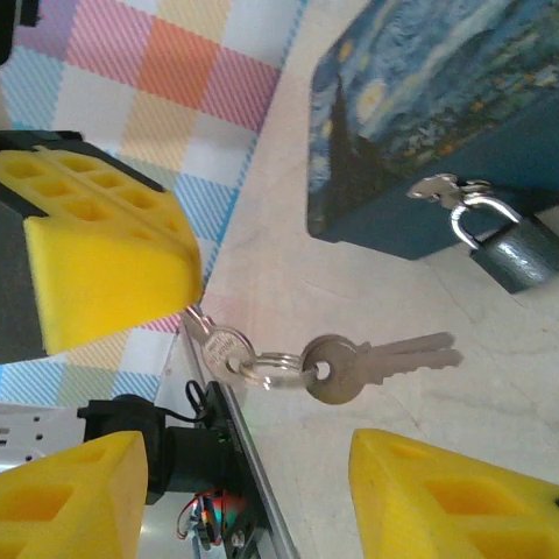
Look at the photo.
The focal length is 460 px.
I'd like to know the width of the padlock. Answer: About 0.030m.
how long is the padlock Answer: I'd guess 0.049m.
